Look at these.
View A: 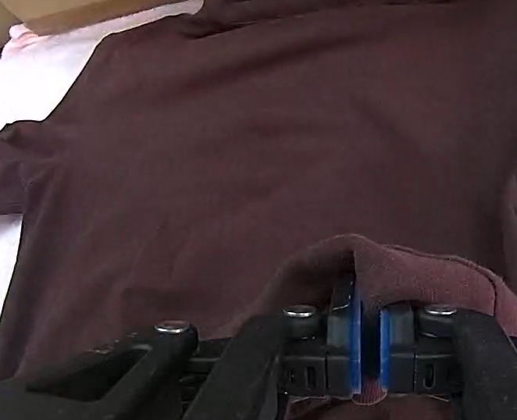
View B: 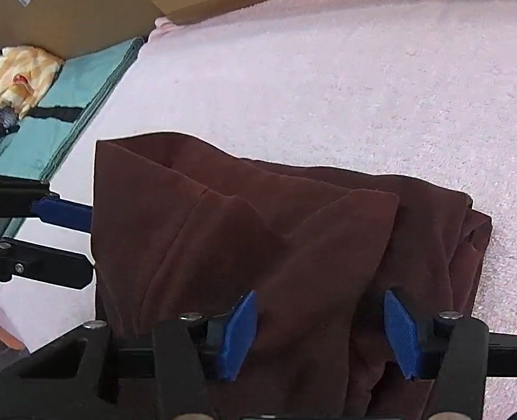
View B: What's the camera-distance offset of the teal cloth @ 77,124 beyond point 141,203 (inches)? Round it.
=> The teal cloth @ 77,124 is farther from the camera than point 141,203 by 17 inches.
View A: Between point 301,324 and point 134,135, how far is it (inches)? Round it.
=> Point 134,135 and point 301,324 sit about 13 inches from each other.
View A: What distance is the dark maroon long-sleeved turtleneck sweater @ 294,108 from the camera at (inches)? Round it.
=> The dark maroon long-sleeved turtleneck sweater @ 294,108 lies at roughly 14 inches from the camera.
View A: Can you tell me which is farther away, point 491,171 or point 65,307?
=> Between point 491,171 and point 65,307, the one lying at greater depth is point 65,307.
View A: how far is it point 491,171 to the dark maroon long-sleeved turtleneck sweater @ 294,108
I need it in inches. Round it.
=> The straight-line distance between point 491,171 and the dark maroon long-sleeved turtleneck sweater @ 294,108 is 5 inches.
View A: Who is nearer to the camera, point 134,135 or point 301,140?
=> Of point 134,135 and point 301,140, the lower depth value goes to point 301,140.
